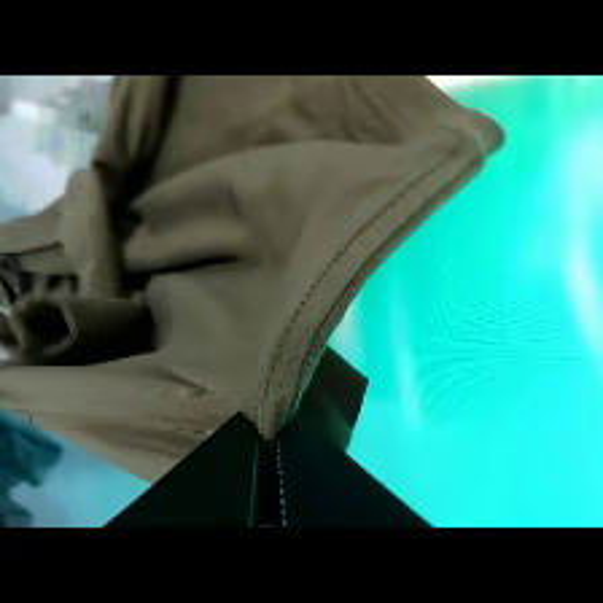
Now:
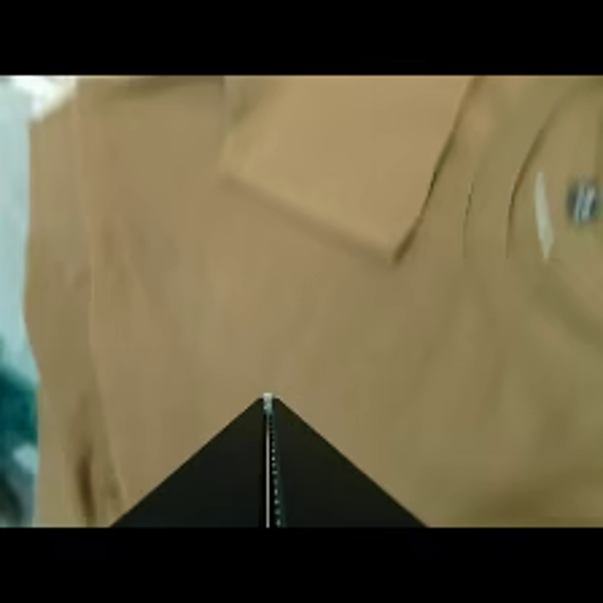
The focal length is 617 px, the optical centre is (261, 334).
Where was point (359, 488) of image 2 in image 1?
on the gripper
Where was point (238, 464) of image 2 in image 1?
on the gripper
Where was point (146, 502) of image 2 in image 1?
on the gripper
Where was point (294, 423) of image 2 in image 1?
on the gripper
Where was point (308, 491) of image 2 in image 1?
on the gripper
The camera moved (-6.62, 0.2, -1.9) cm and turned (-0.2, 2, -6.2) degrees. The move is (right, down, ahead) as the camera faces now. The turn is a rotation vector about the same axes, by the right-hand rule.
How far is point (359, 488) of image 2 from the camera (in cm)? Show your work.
Same point in image 1: it moves with the camera, so can't triangulate
Estimated depth ≈ 11.6 cm
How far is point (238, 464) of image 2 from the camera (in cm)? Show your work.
Same point in image 1: it moves with the camera, so can't triangulate
Estimated depth ≈ 12.7 cm
